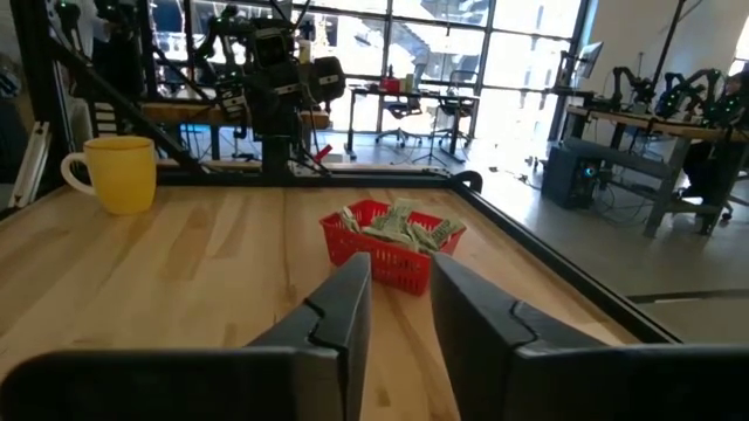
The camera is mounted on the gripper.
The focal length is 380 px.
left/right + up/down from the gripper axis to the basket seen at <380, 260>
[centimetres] Move 0.1 cm to the left and 14.8 cm down.
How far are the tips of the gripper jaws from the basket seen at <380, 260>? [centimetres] 31.9 cm away.
